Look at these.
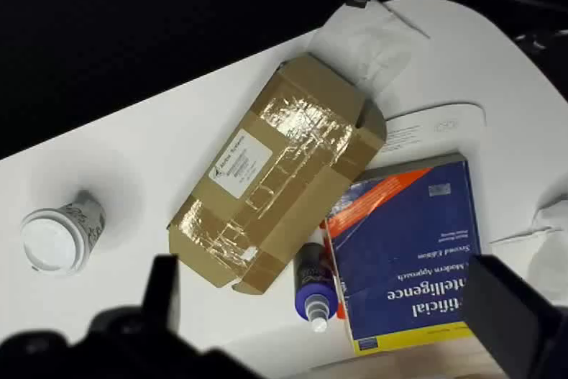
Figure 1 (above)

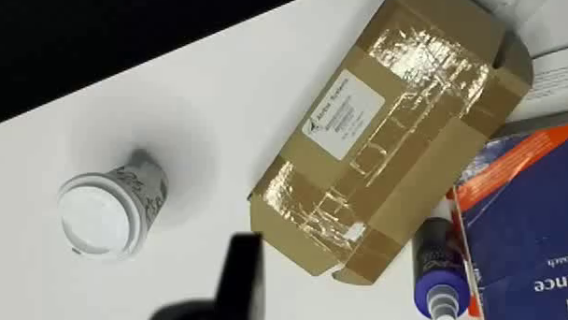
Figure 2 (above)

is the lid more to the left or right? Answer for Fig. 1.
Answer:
Left
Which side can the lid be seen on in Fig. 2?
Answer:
Left
